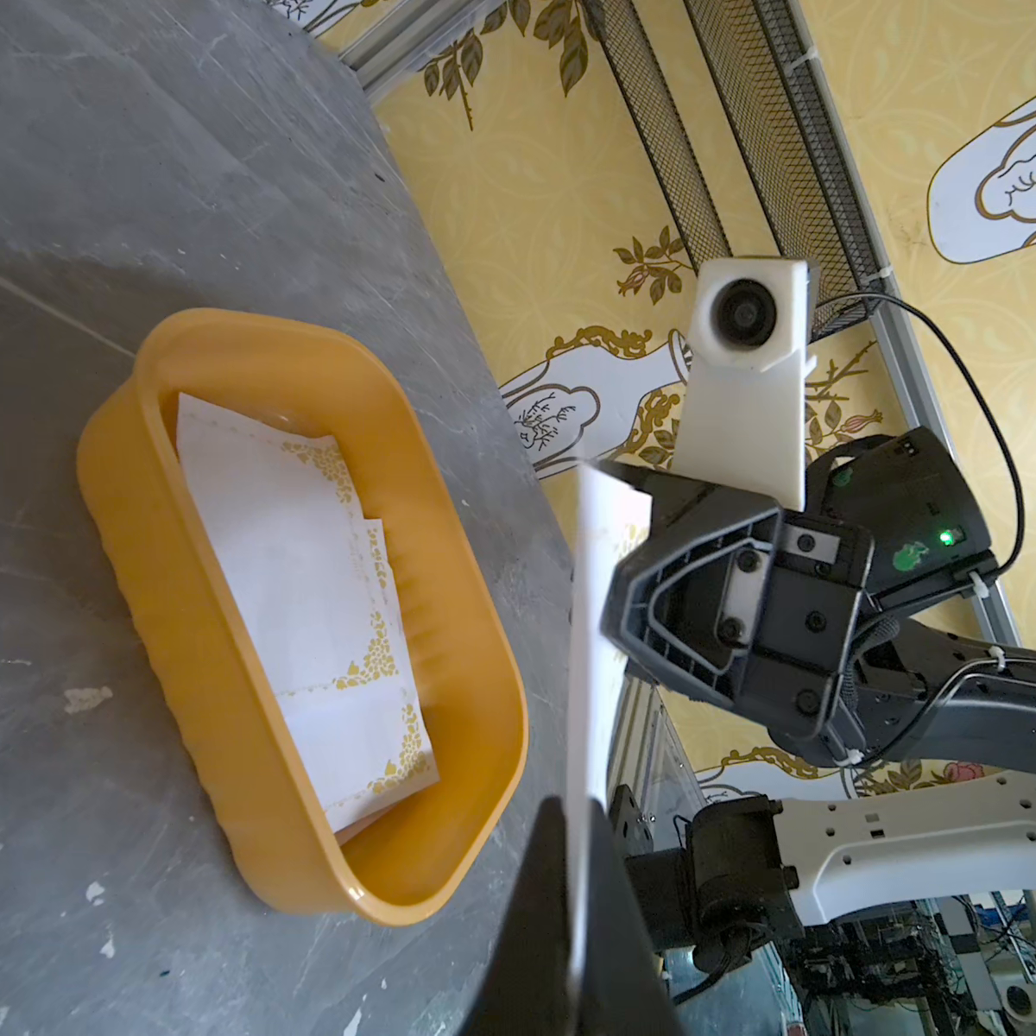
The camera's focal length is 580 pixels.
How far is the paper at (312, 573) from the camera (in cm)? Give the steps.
True span: about 19.7 cm
Edge pixels: (249, 419), (404, 797)
Apparent span = sqrt((404 - 249)^2 + (797 - 419)^2) = 409 px
Distance from the camera = focal length * true span / apparent span = 580 * 19.7 / 409 = 27.9 cm
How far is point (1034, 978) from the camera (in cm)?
65.9
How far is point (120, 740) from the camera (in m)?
0.208
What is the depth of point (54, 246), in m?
0.250
